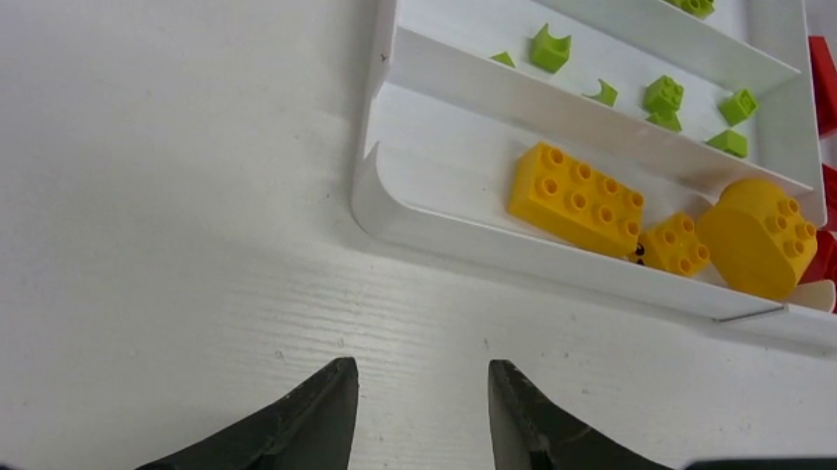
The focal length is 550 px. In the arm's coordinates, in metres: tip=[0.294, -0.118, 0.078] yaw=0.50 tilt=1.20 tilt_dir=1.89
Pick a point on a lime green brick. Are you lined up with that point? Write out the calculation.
Lime green brick: pixel (549, 52)
Spot straight below the gripper: (357, 398)
Error right in the image ≈ 0.087 m
Error up in the image ≈ 0.177 m
Image right, in the arm's axes = (cos(yaw), sin(yaw)) = (cos(0.50), sin(0.50)) = (0.878, 0.479)
Image up, in the arm's axes = (-sin(yaw), cos(yaw)) = (-0.479, 0.878)
Move = error right · image right + error up · image up = 0.087 · (0.878, 0.479) + 0.177 · (-0.479, 0.878) = (-0.008, 0.197) m
New position = tip + move = (0.294, -0.118) + (-0.008, 0.197) = (0.286, 0.079) m
Length of the move = √((-0.008)² + 0.197²) = 0.197 m
Lined up (within 0.02 m)? 0.197 ≥ 0.02, so no
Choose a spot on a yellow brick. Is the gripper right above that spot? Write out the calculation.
Yellow brick: pixel (564, 197)
Spot straight below the gripper: (357, 398)
Error right in the image ≈ 0.087 m
Error up in the image ≈ 0.092 m
Image right, in the arm's axes = (cos(yaw), sin(yaw)) = (cos(0.50), sin(0.50)) = (0.878, 0.479)
Image up, in the arm's axes = (-sin(yaw), cos(yaw)) = (-0.479, 0.878)
Move = error right · image right + error up · image up = 0.087 · (0.878, 0.479) + 0.092 · (-0.479, 0.878) = (0.032, 0.122) m
New position = tip + move = (0.294, -0.118) + (0.032, 0.122) = (0.326, 0.004) m
Length of the move = √(0.032² + 0.122²) = 0.126 m
Lined up (within 0.02 m)? 0.126 ≥ 0.02, so no
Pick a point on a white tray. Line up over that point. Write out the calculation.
White tray: pixel (455, 115)
Spot straight below the gripper: (357, 398)
Error right in the image ≈ 0.040 m
Error up in the image ≈ 0.134 m
Image right, in the arm's axes = (cos(yaw), sin(yaw)) = (cos(0.50), sin(0.50)) = (0.878, 0.479)
Image up, in the arm's axes = (-sin(yaw), cos(yaw)) = (-0.479, 0.878)
Move = error right · image right + error up · image up = 0.040 · (0.878, 0.479) + 0.134 · (-0.479, 0.878) = (-0.029, 0.137) m
New position = tip + move = (0.294, -0.118) + (-0.029, 0.137) = (0.265, 0.019) m
Length of the move = √((-0.029)² + 0.137²) = 0.140 m
Lined up before the move (within 0.02 m)? 0.140 ≥ 0.02, so no
